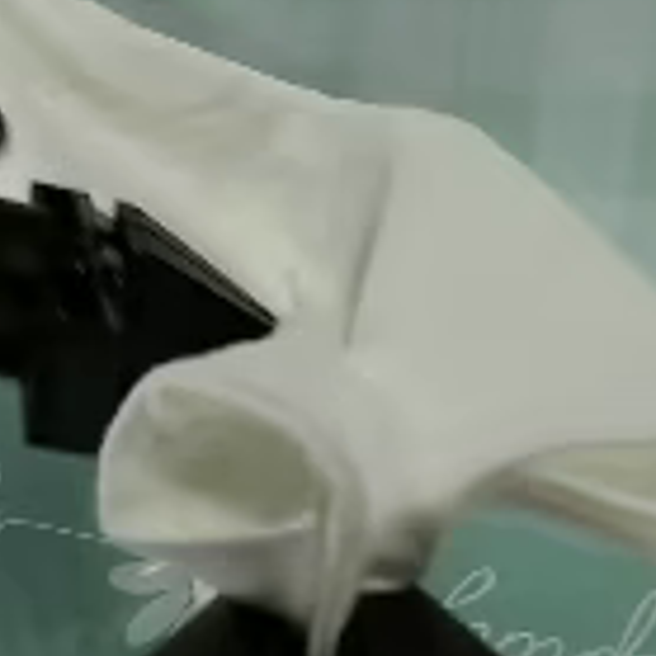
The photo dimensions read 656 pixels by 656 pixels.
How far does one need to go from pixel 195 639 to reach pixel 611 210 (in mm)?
324

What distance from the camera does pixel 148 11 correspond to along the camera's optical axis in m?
0.517

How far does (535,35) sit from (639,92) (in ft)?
0.160

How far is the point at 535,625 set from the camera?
43.4 centimetres

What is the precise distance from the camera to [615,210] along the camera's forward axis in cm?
42.8

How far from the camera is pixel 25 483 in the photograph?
53.2 cm

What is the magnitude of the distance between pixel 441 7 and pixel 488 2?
0.020 m

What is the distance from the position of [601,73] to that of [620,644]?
225 mm

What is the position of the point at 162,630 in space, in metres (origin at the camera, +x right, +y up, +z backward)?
(-0.077, -0.141, -0.499)

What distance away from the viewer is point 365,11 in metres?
0.472

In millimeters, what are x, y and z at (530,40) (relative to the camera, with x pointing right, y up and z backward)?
(82, 117, -444)

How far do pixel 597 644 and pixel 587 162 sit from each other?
190 mm

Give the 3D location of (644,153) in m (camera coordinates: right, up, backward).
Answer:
(0.123, 0.068, -0.425)

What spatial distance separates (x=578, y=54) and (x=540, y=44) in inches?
0.63

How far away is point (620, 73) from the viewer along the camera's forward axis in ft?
1.410

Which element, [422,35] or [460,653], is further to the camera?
[422,35]

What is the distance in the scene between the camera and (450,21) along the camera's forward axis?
0.458 meters

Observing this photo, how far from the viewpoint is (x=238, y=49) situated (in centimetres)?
49.9

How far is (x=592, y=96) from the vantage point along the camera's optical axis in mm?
433

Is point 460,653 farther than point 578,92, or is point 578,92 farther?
point 578,92
